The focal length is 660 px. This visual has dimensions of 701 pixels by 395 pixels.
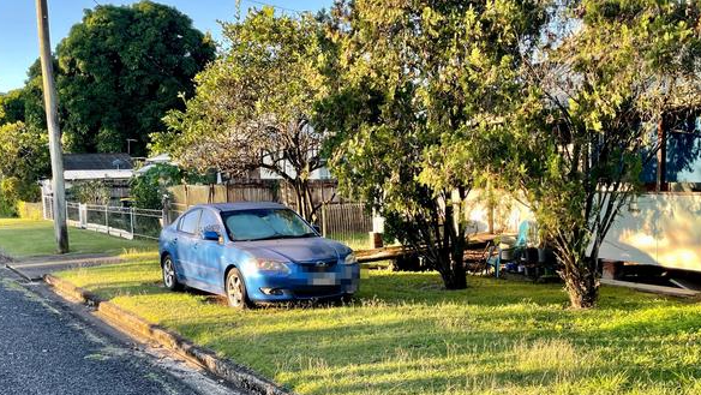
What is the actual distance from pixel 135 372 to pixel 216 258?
2.89 metres

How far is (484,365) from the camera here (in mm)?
5681

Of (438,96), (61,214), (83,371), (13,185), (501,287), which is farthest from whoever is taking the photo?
(13,185)

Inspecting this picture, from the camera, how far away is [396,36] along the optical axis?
8.98 metres

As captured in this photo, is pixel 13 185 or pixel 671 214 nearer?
pixel 671 214

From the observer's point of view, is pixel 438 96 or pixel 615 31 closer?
pixel 615 31

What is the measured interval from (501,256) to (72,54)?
126ft

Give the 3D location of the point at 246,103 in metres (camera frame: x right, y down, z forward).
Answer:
(-2.12, -1.91, 13.37)

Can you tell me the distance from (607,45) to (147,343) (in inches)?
237

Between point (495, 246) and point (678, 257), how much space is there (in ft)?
10.8

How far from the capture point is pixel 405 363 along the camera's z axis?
5.85m

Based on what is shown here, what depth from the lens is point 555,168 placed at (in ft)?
23.8

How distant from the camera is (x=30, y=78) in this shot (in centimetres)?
4964

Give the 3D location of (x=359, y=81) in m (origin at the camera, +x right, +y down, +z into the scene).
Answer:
(0.13, -1.63, 9.24)

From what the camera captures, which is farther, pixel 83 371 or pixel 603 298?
pixel 603 298

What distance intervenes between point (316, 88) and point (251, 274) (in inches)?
124

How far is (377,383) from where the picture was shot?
5337mm

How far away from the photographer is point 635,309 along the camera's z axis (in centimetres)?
832

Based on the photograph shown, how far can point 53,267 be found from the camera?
14251 mm

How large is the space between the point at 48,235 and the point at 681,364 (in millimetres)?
19726

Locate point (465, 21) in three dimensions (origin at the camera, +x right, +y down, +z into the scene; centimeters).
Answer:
(141, -218, 816)

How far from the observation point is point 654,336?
6641 millimetres

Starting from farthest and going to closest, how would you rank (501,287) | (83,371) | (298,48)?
(298,48) → (501,287) → (83,371)
